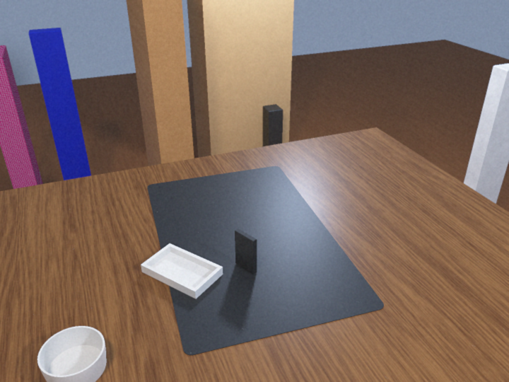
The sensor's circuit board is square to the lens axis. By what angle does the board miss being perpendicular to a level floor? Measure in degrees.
30
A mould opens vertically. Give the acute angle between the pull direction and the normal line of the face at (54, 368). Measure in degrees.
1
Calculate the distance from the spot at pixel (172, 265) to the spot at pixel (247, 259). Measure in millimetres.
149
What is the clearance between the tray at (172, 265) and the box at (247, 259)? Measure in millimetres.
38
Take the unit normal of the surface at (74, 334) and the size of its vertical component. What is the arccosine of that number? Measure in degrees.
86
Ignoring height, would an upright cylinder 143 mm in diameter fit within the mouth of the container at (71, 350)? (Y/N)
N.
